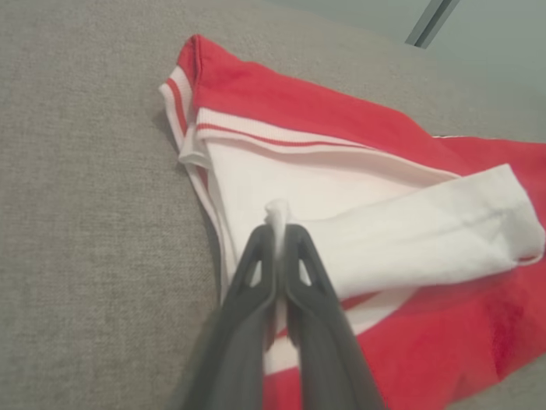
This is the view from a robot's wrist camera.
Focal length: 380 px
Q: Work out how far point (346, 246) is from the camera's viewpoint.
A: 12.4cm
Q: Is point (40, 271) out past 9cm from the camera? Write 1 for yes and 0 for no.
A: 1
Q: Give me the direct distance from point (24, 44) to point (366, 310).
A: 19.0cm
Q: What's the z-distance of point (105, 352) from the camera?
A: 11.0cm
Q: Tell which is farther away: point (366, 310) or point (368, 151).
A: point (368, 151)
